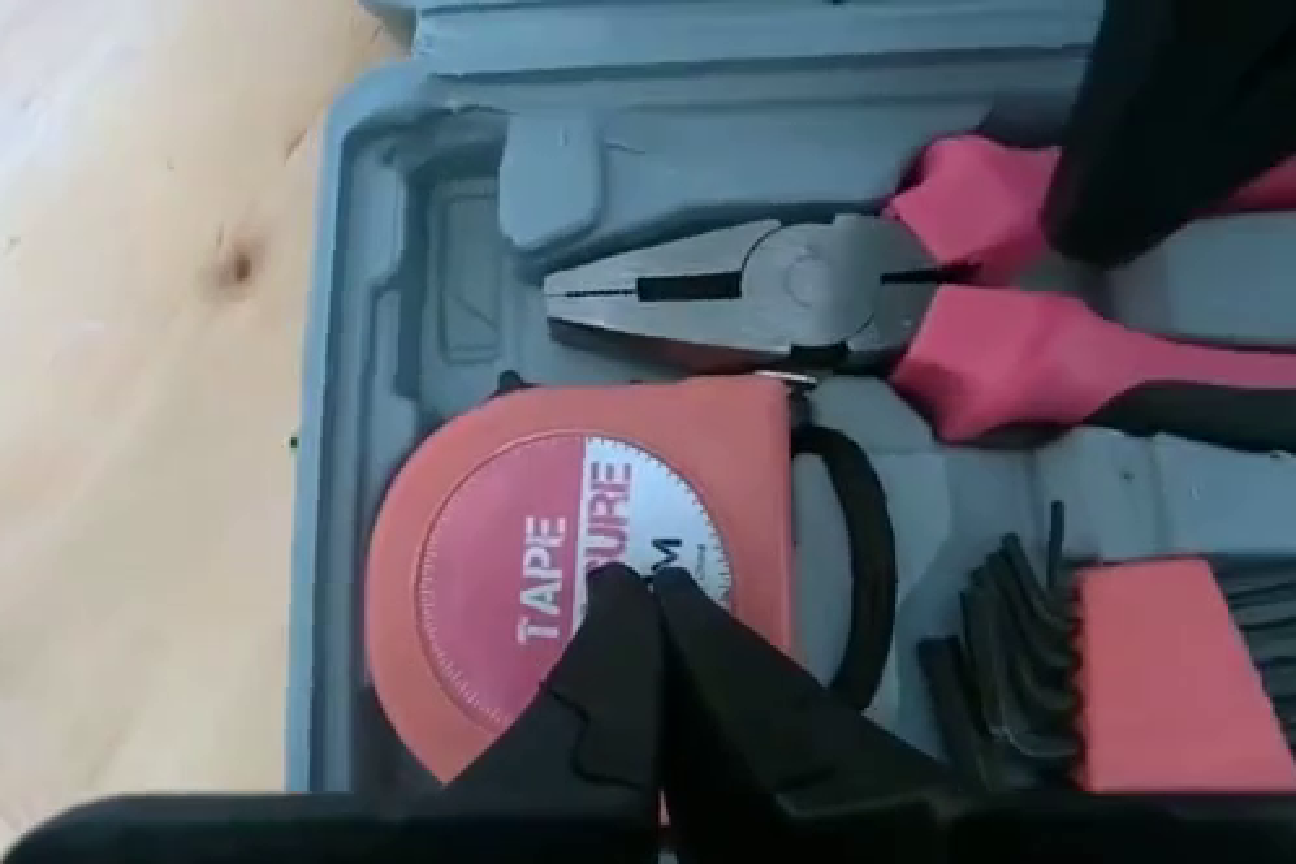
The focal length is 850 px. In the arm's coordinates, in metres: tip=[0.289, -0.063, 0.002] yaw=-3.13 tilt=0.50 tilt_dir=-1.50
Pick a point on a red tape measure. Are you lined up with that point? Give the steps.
Red tape measure: pixel (508, 563)
Spot straight below the gripper: (642, 623)
Offset right in the picture ~ -0.017 m
Offset up in the picture ~ 0.008 m
Picture right, in the arm's axes = (cos(yaw), sin(yaw)) = (cos(-3.13), sin(-3.13)) = (-1.000, -0.012)
Picture up, in the arm's axes = (-sin(yaw), cos(yaw)) = (0.012, -1.000)
Move = offset right * picture right + offset up * picture up = -0.017 * (-1.000, -0.012) + 0.008 * (0.012, -1.000) = (0.017, -0.008) m
Target = tip + move = (0.289, -0.063) + (0.017, -0.008) = (0.306, -0.071) m
Distance to move = sqrt(0.017**2 + (-0.008)**2) = 0.019 m
Lined up (within 0.02 m)? 0.019 < 0.02, so yes
